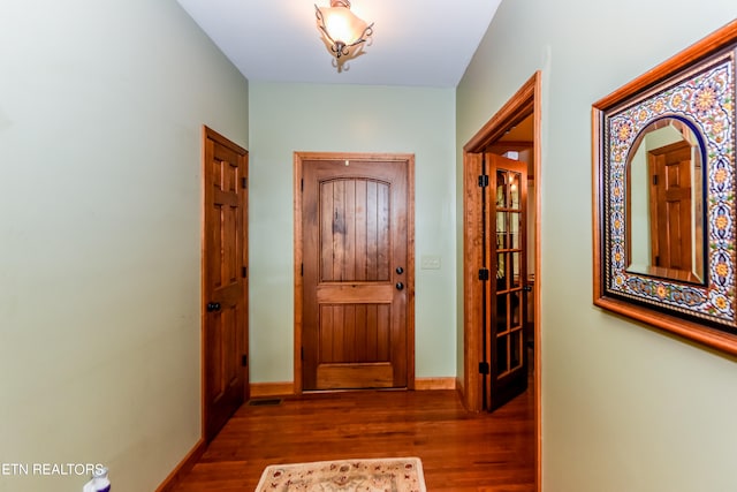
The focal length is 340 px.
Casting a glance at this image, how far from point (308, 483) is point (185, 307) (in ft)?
3.92

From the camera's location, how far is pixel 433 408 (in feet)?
8.68

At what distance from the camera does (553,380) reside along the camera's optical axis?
4.62 ft

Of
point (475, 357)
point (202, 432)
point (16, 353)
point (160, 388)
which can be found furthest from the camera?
point (475, 357)

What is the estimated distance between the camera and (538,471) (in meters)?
1.53

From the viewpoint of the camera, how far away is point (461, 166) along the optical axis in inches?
110

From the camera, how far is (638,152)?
94 cm

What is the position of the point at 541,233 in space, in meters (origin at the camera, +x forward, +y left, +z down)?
(1.49, -0.76, -0.06)

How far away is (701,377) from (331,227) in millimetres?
2433

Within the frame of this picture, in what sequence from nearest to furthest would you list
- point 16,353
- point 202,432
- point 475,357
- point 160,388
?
point 16,353 < point 160,388 < point 202,432 < point 475,357

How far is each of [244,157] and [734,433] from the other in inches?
116

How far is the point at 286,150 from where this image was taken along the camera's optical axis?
2.89 metres

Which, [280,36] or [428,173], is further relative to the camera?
[428,173]

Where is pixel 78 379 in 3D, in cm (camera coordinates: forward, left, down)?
(126, 108, 50)

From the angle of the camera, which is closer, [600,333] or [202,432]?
[600,333]

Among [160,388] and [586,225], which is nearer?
[586,225]

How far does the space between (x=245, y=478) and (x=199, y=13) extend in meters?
2.70

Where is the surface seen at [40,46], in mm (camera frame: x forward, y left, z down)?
(1112, 1077, -655)

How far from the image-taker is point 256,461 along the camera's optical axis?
2.05 metres

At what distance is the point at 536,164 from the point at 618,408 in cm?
100

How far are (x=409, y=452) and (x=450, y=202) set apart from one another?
1.93 meters

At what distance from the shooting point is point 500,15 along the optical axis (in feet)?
6.22

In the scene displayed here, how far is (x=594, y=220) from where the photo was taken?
3.64ft
